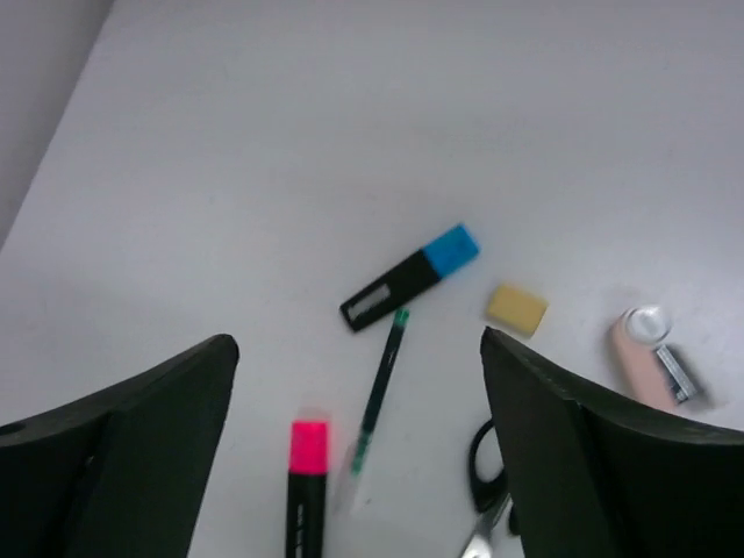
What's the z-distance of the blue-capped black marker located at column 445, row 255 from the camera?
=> about 309 millimeters
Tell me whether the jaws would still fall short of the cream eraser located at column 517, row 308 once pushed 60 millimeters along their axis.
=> yes
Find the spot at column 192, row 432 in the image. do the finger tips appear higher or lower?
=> higher
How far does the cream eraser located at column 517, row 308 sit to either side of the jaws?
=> right 96 millimeters
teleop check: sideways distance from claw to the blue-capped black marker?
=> right 54 millimeters
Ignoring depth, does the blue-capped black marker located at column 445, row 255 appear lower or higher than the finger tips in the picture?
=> higher
